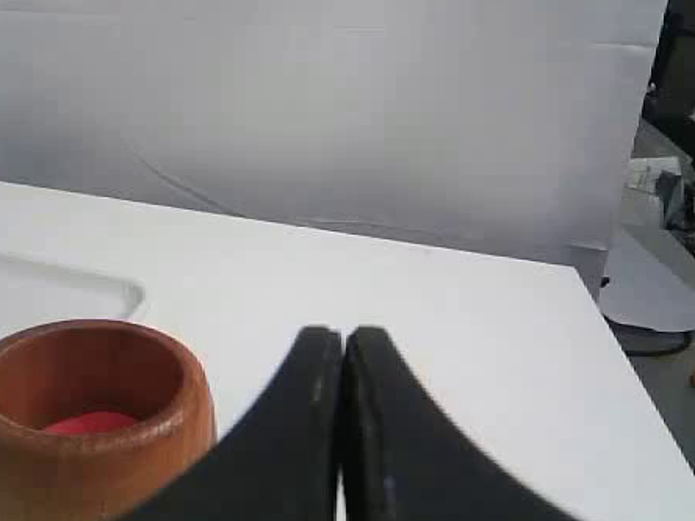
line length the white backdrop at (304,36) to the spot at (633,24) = 306 millimetres
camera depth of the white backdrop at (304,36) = 737 millimetres
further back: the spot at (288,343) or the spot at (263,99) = the spot at (263,99)
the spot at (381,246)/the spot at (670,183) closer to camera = the spot at (381,246)
